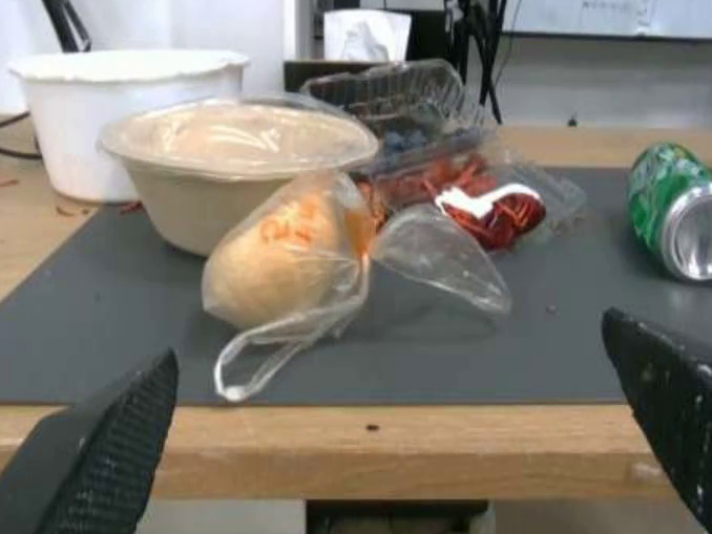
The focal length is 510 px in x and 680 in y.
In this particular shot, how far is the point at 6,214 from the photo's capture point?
0.460m

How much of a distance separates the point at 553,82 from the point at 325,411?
2915 millimetres

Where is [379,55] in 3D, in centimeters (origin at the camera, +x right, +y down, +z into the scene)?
(3.4, -23.2, 76.2)

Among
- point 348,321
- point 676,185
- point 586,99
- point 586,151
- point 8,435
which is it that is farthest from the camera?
point 586,99

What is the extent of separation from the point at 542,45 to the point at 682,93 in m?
0.848

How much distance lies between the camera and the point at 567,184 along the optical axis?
0.497m

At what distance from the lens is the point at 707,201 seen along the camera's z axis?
1.172 ft

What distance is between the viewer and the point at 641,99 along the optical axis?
2891mm

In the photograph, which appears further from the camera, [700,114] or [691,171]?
[700,114]

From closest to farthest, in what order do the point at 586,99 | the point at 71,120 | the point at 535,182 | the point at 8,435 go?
the point at 8,435
the point at 71,120
the point at 535,182
the point at 586,99

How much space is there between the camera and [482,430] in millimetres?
243

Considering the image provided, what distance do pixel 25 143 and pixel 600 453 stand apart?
71.3 cm

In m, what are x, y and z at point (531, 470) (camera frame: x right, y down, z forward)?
(0.080, 0.070, 0.233)

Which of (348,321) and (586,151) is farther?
(586,151)

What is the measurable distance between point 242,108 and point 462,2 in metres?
1.858

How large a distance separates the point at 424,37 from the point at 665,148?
2407mm

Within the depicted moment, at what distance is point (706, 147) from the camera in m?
0.750

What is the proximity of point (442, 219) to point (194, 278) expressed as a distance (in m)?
0.182

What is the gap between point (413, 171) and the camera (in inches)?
17.92

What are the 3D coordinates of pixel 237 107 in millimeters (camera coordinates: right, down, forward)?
(-104, -104, 450)

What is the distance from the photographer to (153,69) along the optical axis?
2.040 feet

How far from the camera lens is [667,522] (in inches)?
50.10

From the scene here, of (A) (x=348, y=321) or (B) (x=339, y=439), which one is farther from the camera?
(A) (x=348, y=321)
